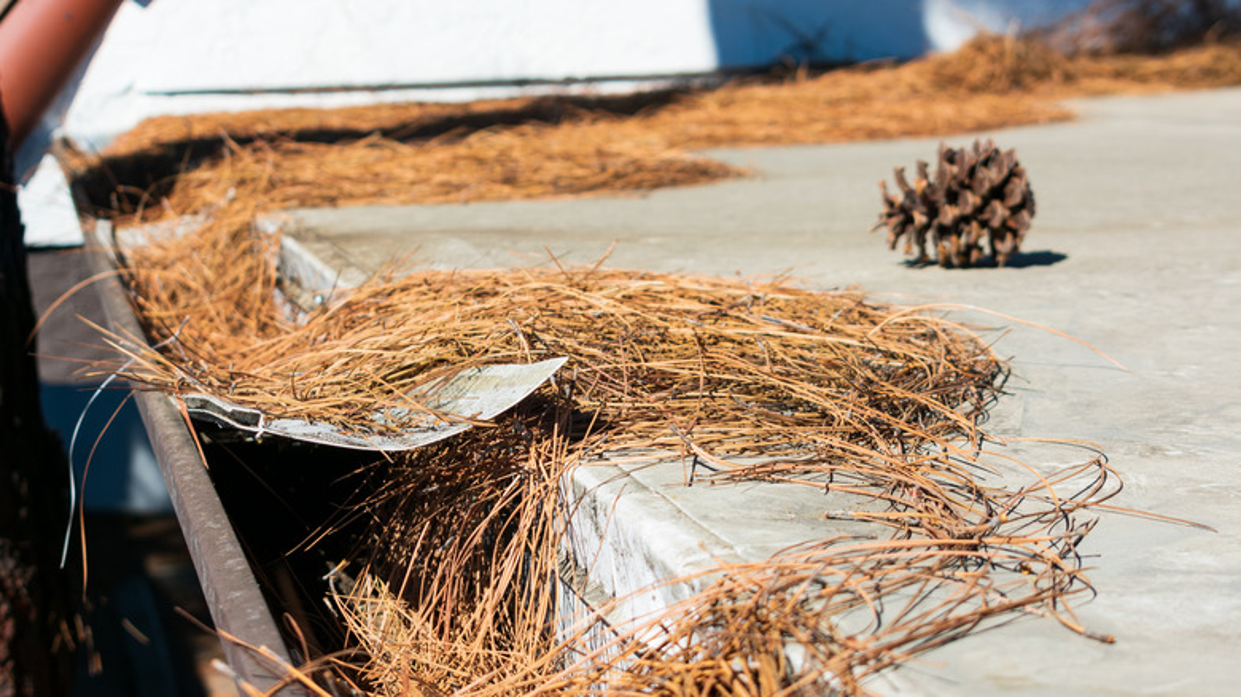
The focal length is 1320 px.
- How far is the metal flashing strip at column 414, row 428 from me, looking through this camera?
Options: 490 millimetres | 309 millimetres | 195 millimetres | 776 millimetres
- 490 millimetres
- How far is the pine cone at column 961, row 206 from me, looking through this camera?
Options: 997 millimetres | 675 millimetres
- 675 millimetres
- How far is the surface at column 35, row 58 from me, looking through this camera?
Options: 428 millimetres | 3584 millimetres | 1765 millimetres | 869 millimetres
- 869 millimetres
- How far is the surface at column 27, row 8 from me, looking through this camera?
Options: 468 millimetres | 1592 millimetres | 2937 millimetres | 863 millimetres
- 863 millimetres
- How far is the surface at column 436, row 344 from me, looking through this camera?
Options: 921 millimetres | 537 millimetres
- 537 millimetres
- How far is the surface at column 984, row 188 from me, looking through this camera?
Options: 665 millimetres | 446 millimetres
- 665 millimetres
